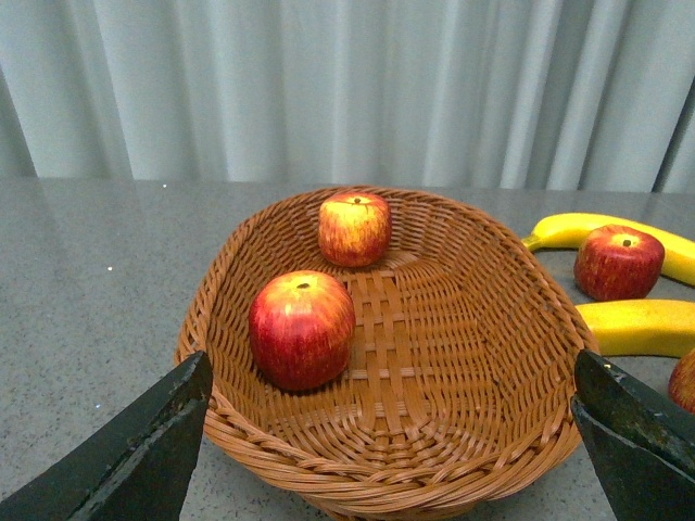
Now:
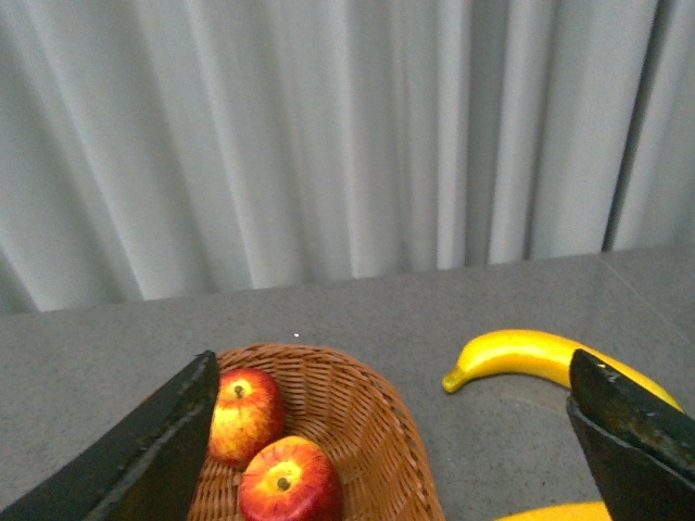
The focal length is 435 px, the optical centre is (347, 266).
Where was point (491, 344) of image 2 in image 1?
[563, 220]
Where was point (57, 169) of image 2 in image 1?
[176, 45]
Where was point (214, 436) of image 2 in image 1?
[341, 227]
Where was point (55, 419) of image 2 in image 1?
[167, 241]
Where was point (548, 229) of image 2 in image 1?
[606, 165]
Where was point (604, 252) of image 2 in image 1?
[654, 192]
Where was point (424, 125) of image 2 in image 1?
[512, 45]
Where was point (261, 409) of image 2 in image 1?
[381, 211]
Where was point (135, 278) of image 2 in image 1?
[223, 161]
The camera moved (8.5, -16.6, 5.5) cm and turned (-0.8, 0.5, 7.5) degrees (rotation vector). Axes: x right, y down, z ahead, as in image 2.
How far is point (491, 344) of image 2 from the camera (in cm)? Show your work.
Same point in image 1: (563, 220)
Lens distortion: small
Without the rotation = (563, 220) rotated by (0.8, -0.5, -7.5) degrees = (551, 187)
Disparity in y = 187 - 344 = -157 px
Pixels from centre = 187 - 266 = -79 px
Depth = (focal length * move down - pixels from centre * move ahead) / disparity = (435 * (-16.6) - (-79) * 5.5) / (-157) = (-7221 - (-434.5)) / (-157) = -6786.5 / (-157) = 43.2 cm
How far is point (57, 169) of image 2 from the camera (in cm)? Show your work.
Same point in image 1: (176, 45)
Lens distortion: small
Without the rotation = (176, 45) rotated by (0.8, -0.5, -7.5) degrees = (142, 61)
Disparity in y = 61 - 169 = -108 px
Pixels from centre = 61 - 266 = -205 px
Depth = (focal length * move down - pixels from centre * move ahead) / disparity = (435 * (-16.6) - (-205) * 5.5) / (-108) = (-7221 - (-1127.5)) / (-108) = -6093.5 / (-108) = 56.4 cm
